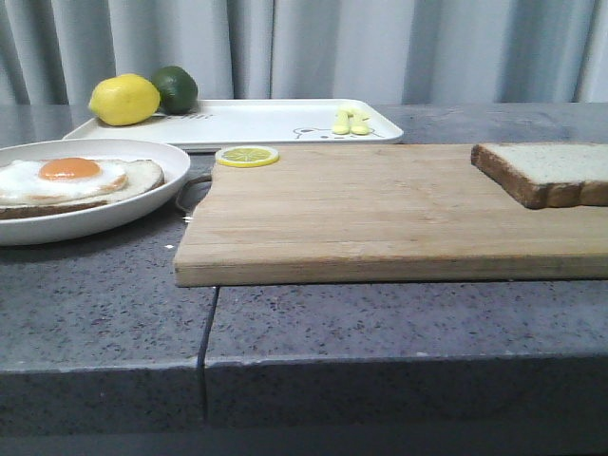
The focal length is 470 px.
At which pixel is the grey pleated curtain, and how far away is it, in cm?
(53, 52), 85.2 cm
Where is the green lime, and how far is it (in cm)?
(178, 90), 65.0 cm
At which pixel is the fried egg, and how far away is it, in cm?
(49, 179), 33.9 cm
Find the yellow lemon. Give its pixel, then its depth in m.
(119, 100), 0.583 m
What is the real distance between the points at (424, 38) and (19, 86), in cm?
71.5
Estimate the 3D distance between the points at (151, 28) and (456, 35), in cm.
52.9
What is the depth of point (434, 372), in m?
0.212
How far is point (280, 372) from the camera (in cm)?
20.8
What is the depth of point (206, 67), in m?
0.760
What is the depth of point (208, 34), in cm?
73.8
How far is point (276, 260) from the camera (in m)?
0.255
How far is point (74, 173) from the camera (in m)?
0.344
